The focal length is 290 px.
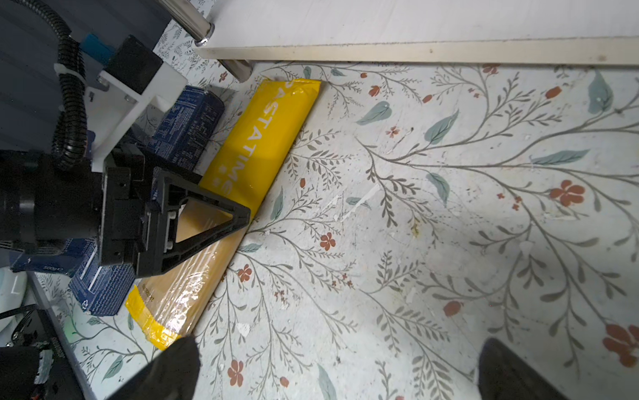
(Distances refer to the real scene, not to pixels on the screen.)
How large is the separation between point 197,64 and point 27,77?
0.303m

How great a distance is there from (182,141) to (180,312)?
18.0 centimetres

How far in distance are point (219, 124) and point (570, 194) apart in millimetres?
361

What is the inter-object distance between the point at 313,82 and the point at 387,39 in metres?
0.114

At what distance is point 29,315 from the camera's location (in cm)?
43.9

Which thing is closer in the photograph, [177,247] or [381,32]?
[381,32]

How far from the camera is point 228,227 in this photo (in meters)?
0.239

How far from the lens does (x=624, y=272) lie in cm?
13.7

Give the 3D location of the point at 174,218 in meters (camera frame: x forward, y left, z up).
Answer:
(0.203, 0.097, -0.011)

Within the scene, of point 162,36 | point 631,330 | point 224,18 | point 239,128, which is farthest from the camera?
point 162,36

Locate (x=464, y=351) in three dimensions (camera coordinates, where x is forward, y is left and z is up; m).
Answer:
(0.163, -0.086, -0.082)

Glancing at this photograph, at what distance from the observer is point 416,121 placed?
0.230 m

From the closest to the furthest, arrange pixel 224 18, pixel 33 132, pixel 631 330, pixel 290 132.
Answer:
pixel 631 330, pixel 290 132, pixel 224 18, pixel 33 132

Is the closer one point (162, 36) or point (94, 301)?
point (94, 301)

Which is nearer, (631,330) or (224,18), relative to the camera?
(631,330)

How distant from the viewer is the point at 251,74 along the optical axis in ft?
1.242

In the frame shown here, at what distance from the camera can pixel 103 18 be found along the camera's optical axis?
56.6 cm

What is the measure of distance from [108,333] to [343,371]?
0.296 meters

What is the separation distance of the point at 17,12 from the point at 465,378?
75.5 cm

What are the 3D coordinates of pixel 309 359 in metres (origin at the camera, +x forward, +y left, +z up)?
(0.212, 0.007, -0.108)

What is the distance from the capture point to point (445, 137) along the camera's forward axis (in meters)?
0.212

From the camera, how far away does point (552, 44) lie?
132 mm

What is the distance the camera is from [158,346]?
27.5cm
